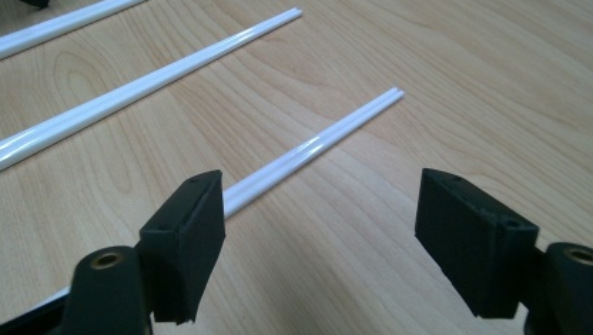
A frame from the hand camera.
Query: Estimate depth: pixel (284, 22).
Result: From where the picture was taken, pixel (284, 22) is about 8.8 inches away.
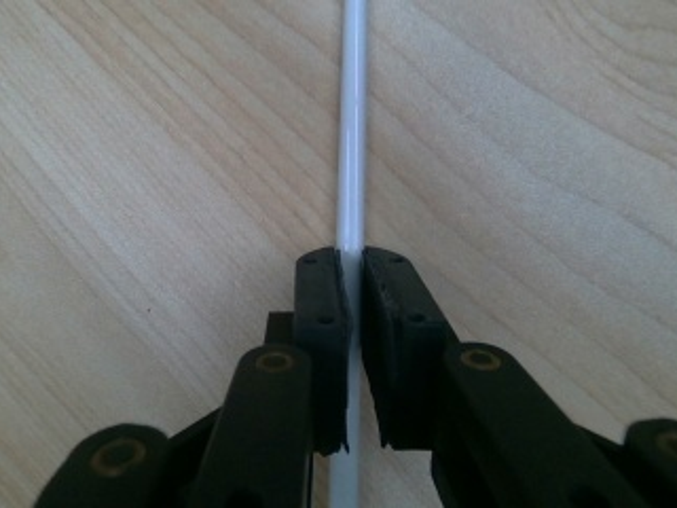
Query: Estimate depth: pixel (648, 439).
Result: From where the picture was taken, pixel (648, 439) is about 2.2 inches away.
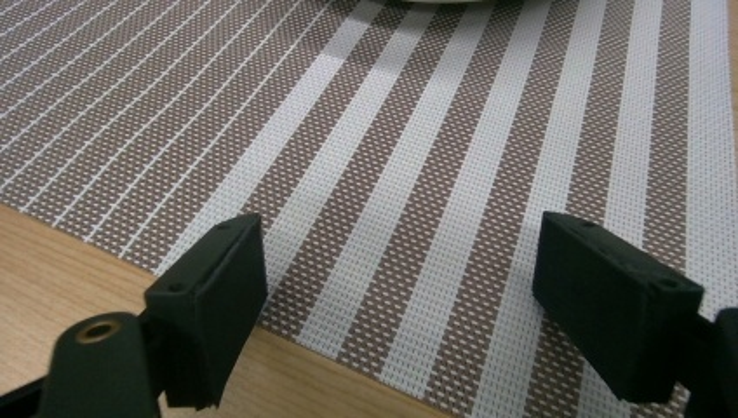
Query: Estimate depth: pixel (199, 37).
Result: From where the picture was taken, pixel (199, 37) is about 6.2 inches away.
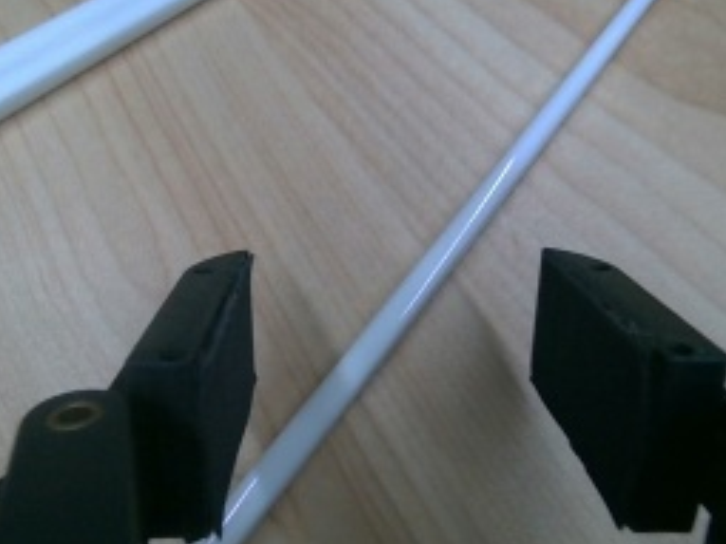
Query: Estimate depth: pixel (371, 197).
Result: From where the picture was taken, pixel (371, 197) is about 4.9 inches away.
